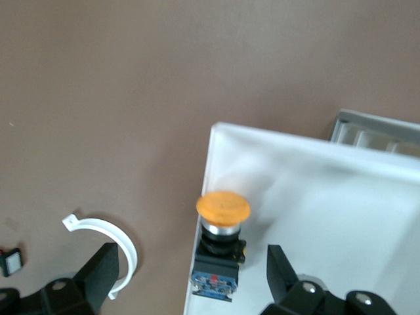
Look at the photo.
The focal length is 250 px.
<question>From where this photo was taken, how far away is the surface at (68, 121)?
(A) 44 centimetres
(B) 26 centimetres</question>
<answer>A</answer>
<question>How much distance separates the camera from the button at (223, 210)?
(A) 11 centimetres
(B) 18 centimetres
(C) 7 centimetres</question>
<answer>B</answer>
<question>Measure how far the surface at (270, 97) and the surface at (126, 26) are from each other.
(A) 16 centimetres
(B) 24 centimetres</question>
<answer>B</answer>
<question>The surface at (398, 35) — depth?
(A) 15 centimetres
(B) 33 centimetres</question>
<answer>B</answer>
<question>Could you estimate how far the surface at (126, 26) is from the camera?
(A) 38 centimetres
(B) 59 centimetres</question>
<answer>A</answer>
